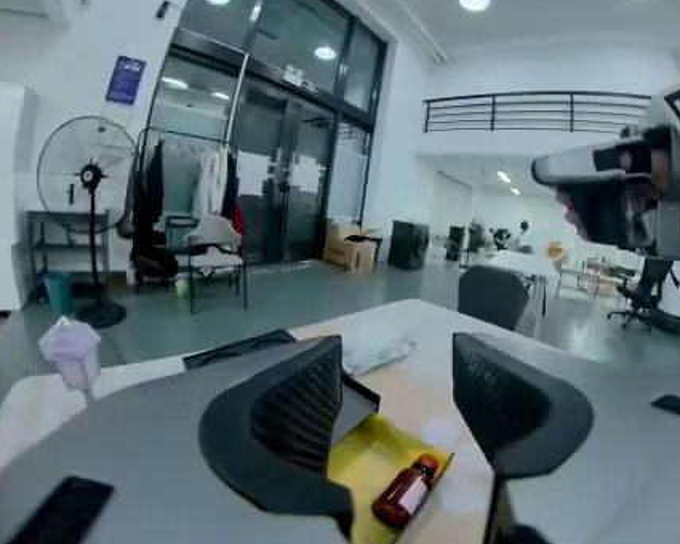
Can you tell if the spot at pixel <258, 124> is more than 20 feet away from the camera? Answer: no
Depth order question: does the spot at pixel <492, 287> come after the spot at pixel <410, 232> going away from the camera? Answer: no
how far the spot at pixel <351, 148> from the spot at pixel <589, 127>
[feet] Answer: 15.8 feet
